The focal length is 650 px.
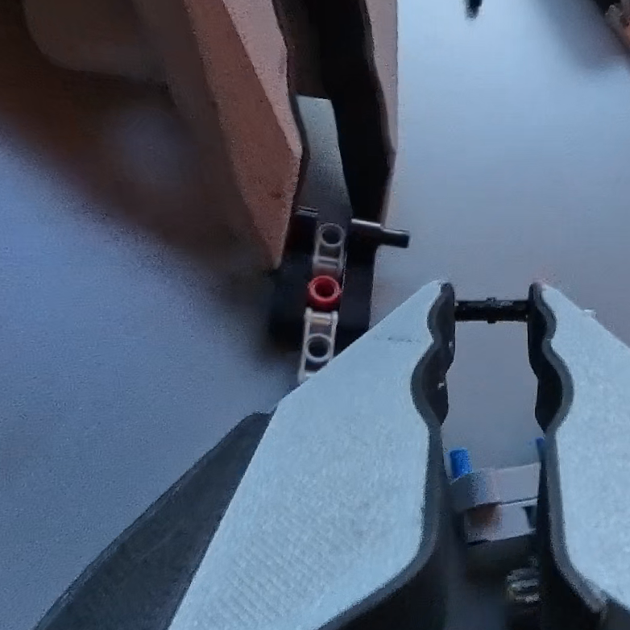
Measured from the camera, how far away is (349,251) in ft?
0.594

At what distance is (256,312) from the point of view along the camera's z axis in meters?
0.178

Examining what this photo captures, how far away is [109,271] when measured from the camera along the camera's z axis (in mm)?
180

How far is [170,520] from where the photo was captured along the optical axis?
84 mm
